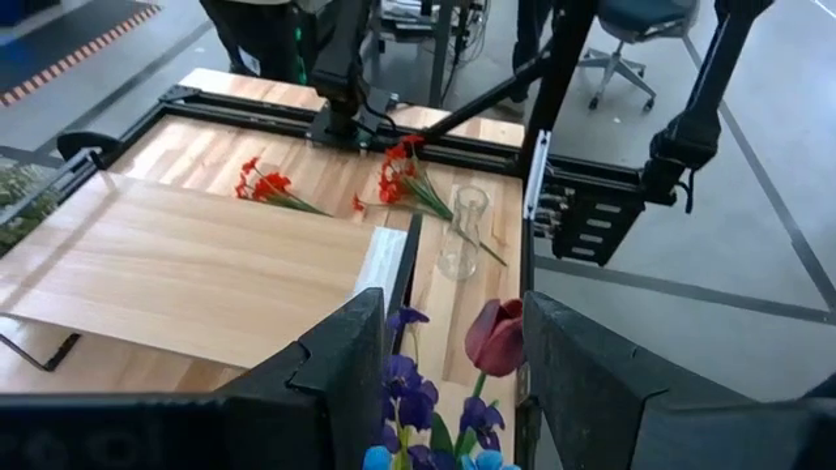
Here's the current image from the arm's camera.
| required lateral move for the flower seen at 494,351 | right |
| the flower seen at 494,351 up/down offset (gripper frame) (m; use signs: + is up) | -0.085 |
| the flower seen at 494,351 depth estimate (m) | 0.237 |
